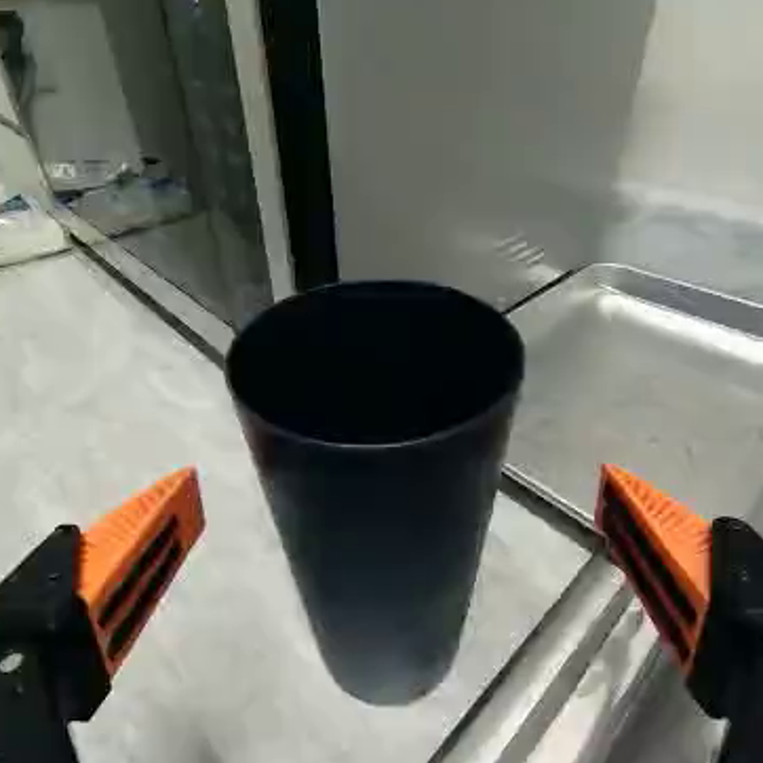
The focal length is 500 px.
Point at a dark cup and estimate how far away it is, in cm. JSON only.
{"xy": [372, 388], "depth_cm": 20.1}
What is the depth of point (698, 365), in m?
0.415
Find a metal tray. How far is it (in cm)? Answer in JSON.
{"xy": [709, 393], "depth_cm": 38.5}
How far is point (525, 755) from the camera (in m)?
0.204
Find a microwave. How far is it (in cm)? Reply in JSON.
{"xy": [302, 62], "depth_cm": 20.6}
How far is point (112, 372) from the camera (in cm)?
41.4
